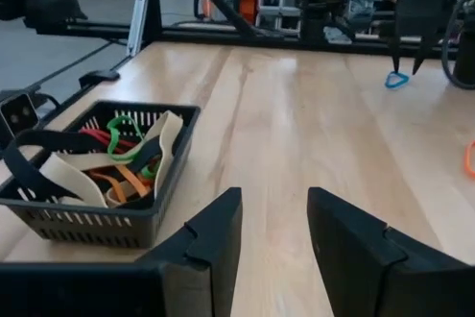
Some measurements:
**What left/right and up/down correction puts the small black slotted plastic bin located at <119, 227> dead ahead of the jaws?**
left: 9.5 cm, down: 7.1 cm

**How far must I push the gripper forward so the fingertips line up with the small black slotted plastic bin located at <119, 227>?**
8.3 cm

